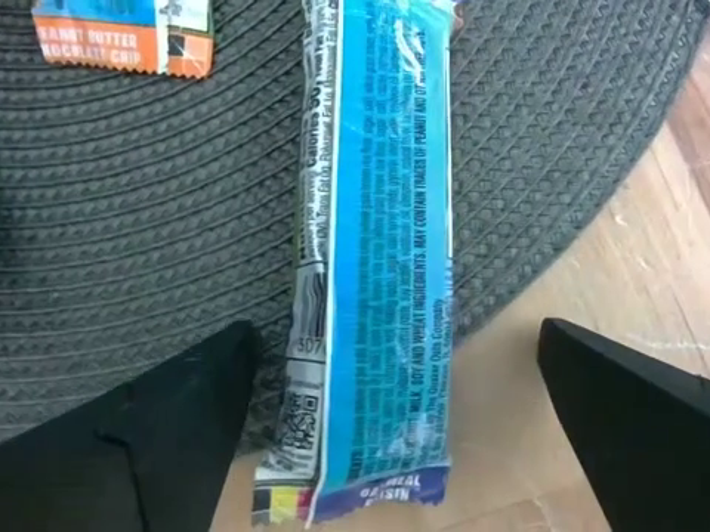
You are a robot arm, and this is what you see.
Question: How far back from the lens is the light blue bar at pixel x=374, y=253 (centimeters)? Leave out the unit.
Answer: 9.5

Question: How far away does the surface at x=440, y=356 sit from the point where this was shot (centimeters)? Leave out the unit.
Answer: 9.5

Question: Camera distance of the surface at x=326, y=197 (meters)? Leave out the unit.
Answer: 0.094

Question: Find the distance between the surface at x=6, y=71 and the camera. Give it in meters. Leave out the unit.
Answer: 0.125

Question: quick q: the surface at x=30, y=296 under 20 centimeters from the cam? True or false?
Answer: true

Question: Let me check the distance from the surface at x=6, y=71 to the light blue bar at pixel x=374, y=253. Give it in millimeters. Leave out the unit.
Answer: 109

